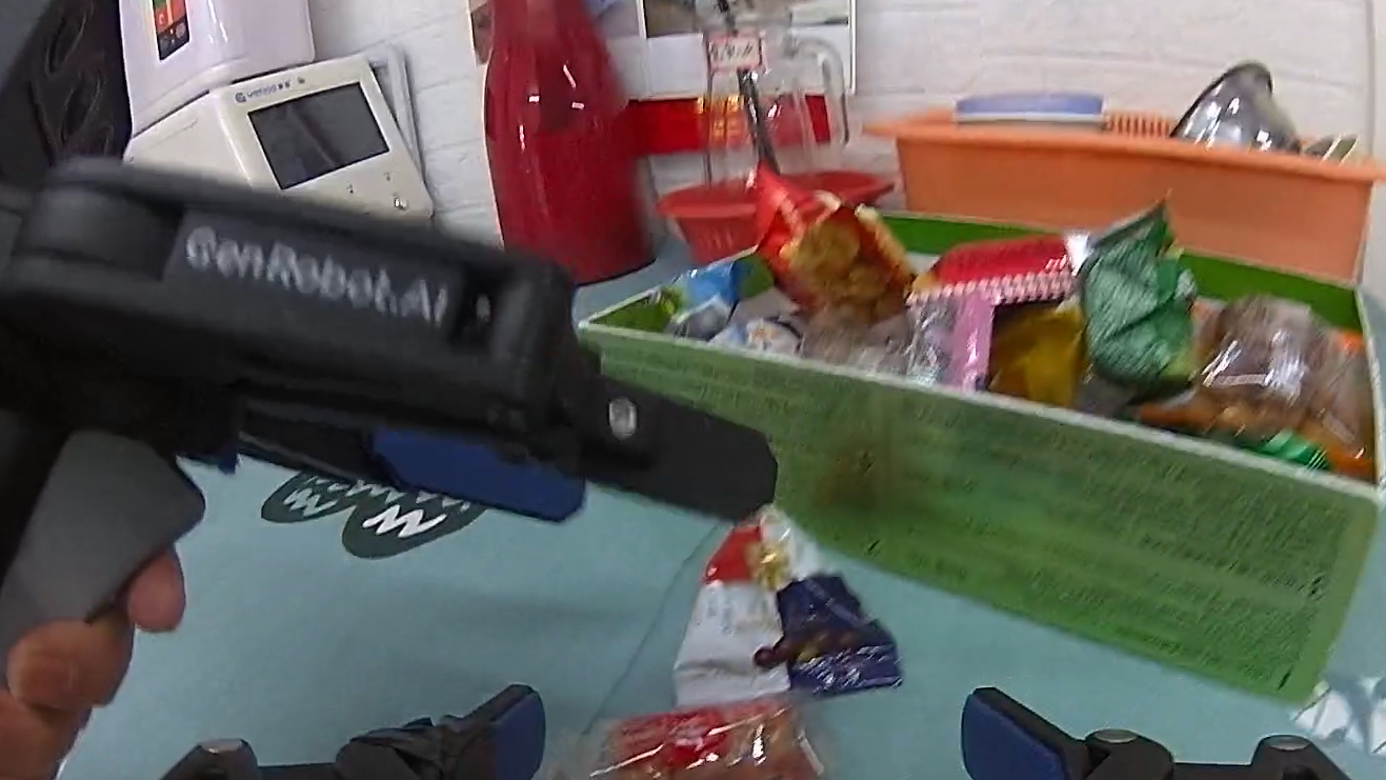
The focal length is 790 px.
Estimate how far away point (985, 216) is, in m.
0.398
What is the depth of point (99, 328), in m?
0.073
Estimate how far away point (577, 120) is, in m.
0.585
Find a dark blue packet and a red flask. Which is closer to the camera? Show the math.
Dark blue packet: at (836, 647), depth ≈ 20.8 cm
Red flask: at (560, 135), depth ≈ 58.6 cm
Comparison: 20.8 < 58.6
Answer: dark blue packet
